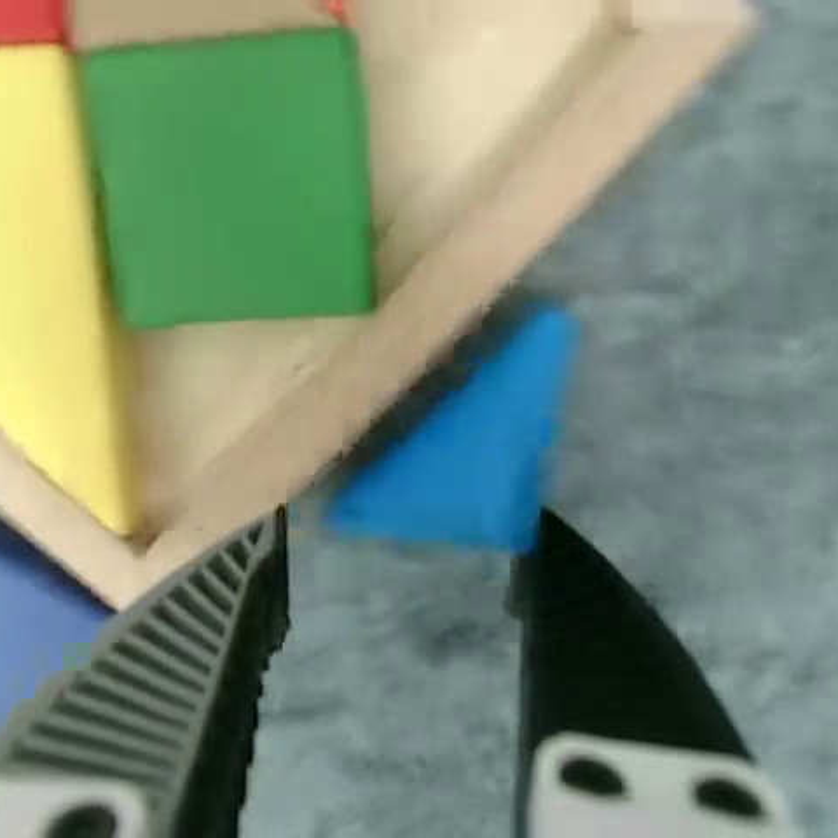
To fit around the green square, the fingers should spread 37 mm.
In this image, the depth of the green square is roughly 105 mm.
